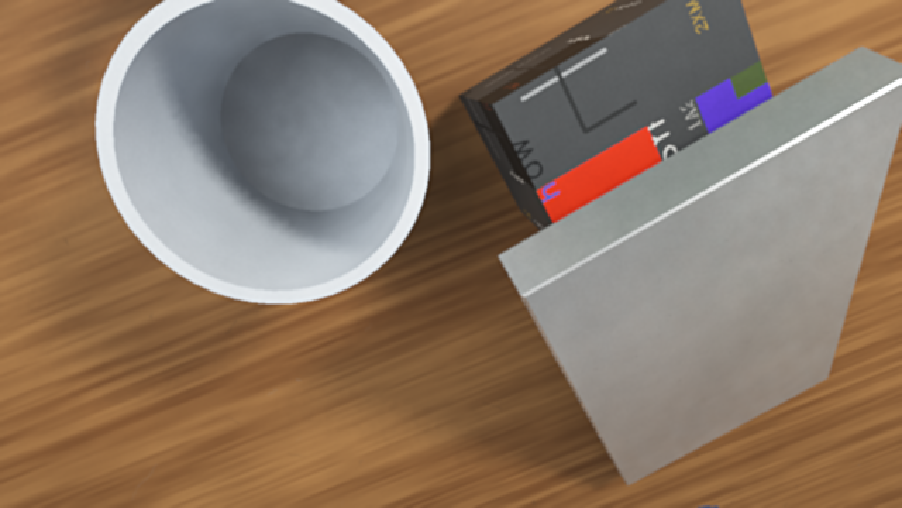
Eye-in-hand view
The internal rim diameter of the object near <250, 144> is 66 mm.
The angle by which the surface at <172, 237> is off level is 89°.
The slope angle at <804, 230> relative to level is 27°.
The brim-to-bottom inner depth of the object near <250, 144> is 74 mm.
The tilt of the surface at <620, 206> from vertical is 27°.
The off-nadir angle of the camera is 19°.
